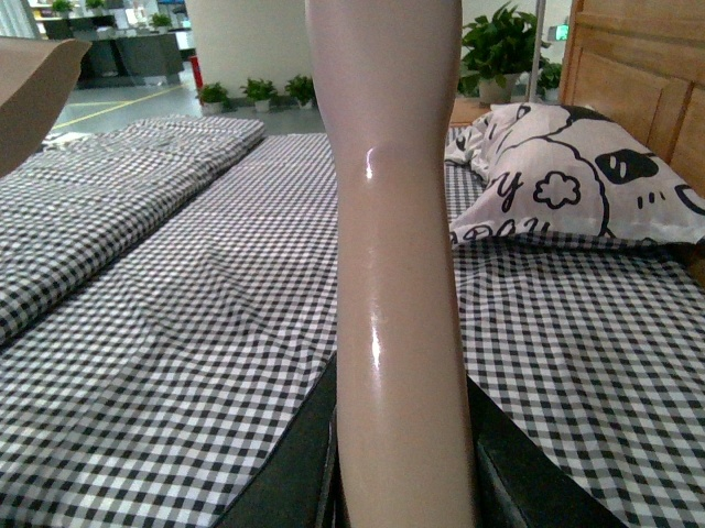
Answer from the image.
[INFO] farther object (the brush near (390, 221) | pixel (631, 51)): pixel (631, 51)
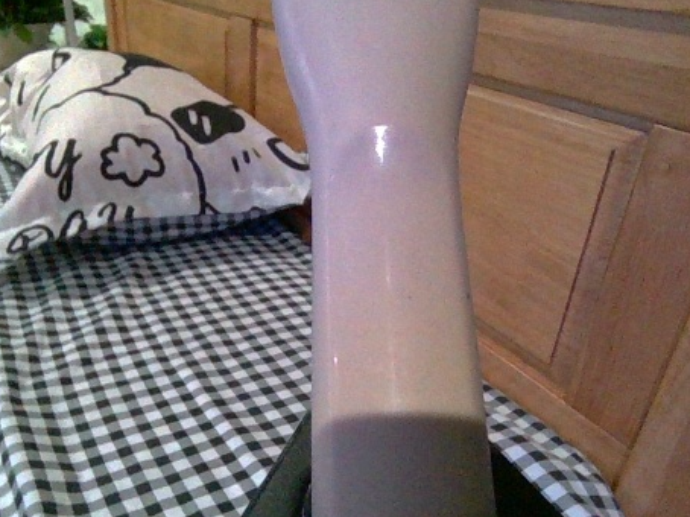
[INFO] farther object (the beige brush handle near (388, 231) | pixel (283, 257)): pixel (283, 257)
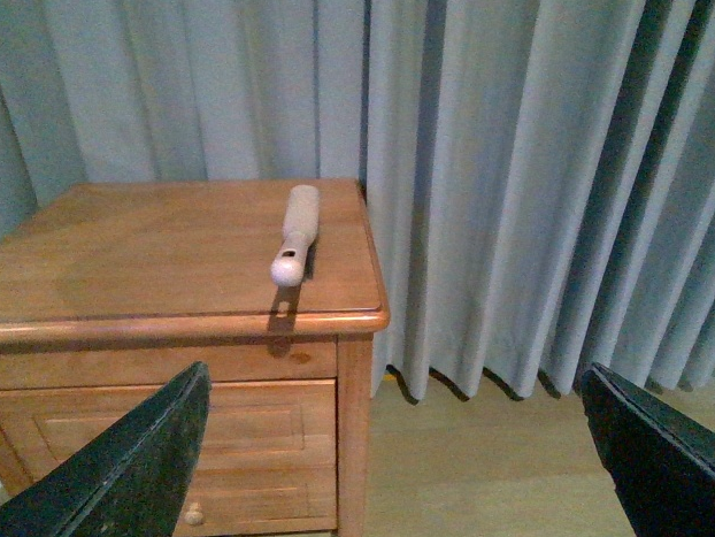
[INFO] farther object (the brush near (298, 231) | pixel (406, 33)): pixel (406, 33)
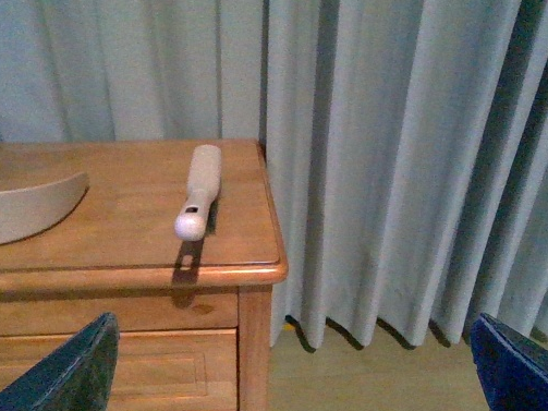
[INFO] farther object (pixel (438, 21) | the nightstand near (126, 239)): pixel (438, 21)
